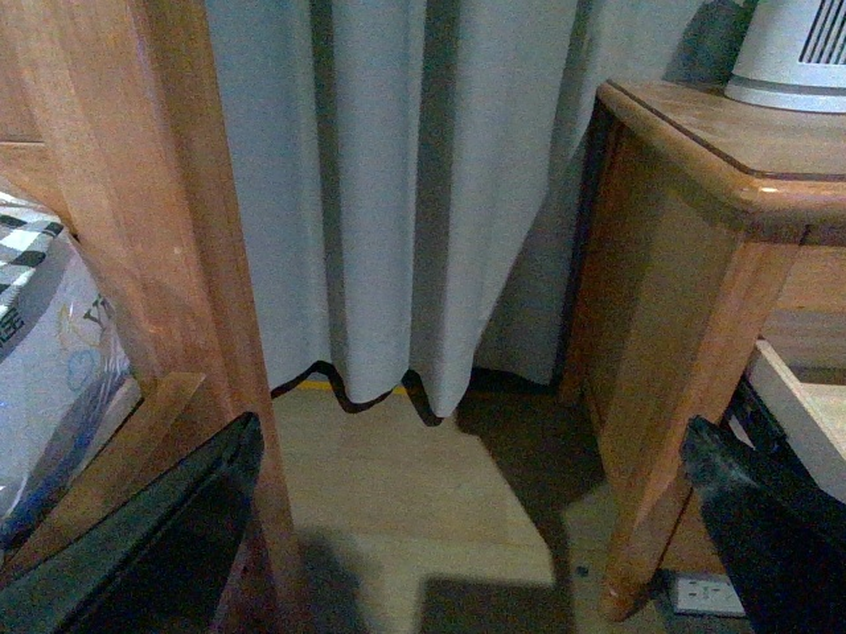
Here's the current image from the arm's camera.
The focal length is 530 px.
[INFO] sideways offset of the wooden post at (173, 238) from fingertips: 5.6 inches to the left
[INFO] the wooden post at (173, 238) distance along gripper axis: 7.5 inches
